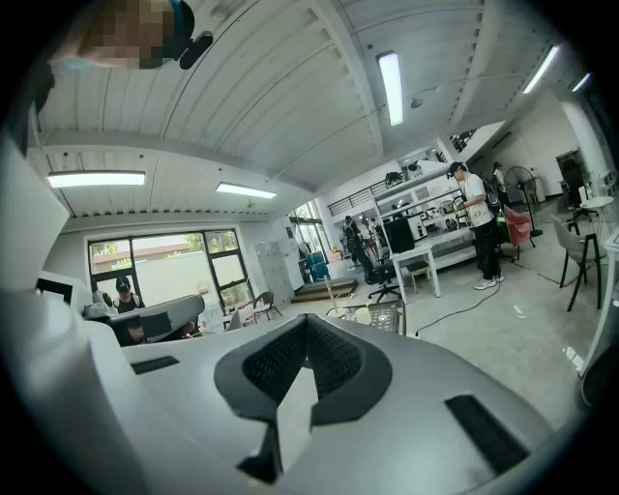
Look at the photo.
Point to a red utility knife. The camera can't see the red utility knife from here.
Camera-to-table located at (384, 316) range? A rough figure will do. 0.9m, roughly.
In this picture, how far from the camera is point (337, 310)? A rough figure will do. About 1.1m from the camera.
